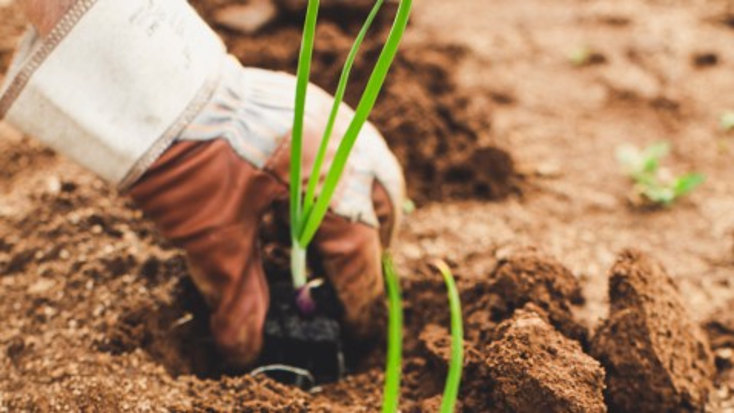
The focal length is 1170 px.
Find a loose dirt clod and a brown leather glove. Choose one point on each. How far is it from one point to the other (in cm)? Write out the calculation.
Loose dirt clod: pixel (532, 289), depth ≈ 64.3 cm
Brown leather glove: pixel (254, 185), depth ≈ 60.8 cm
Difference in the image plane ≈ 16.0 cm
Depth difference = 64.3 - 60.8 = 3.5 cm
Straight-line distance = sqrt(difference in the image plane^2 + depth difference^2) = sqrt(16.0^2 + 3.5^2) = 16.4 cm
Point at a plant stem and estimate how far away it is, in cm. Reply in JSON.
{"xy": [298, 264], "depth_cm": 63.9}
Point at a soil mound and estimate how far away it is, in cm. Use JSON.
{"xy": [651, 343], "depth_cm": 61.0}
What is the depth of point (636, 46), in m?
1.00
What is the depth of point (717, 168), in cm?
85.2
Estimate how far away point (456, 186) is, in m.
0.81
